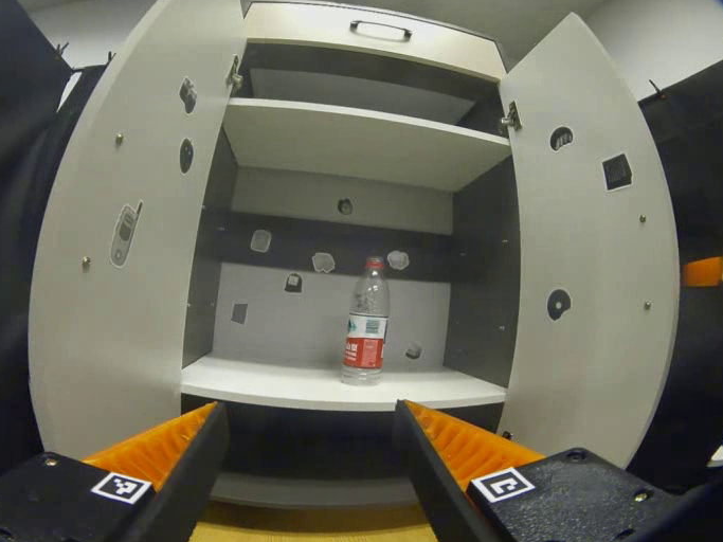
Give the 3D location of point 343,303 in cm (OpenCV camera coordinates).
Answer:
(-3.6, 7.7, 70.6)

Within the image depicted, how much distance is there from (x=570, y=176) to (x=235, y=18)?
0.540 metres

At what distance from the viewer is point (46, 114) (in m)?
0.593

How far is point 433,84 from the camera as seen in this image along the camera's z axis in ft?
1.765

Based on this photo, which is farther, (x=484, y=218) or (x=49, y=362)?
(x=484, y=218)

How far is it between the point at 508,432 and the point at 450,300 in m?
0.364

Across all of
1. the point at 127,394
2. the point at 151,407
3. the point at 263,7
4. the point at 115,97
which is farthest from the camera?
the point at 263,7

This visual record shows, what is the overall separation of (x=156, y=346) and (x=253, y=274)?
387mm

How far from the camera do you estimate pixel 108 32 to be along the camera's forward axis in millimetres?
834

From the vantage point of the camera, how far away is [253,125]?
0.479 metres

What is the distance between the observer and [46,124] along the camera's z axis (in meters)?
0.607

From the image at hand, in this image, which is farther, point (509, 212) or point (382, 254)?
point (382, 254)

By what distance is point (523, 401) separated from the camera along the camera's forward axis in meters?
0.430

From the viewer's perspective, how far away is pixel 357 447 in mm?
625

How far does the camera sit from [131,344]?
24.0 centimetres

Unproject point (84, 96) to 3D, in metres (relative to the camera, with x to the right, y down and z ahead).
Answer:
(-0.873, -0.630, 0.670)

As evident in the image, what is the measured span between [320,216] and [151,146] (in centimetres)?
47.5

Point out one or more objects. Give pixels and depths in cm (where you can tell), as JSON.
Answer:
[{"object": "clear plastic bottle", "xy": [364, 336]}, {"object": "drawer", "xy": [379, 34], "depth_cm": 46.1}]
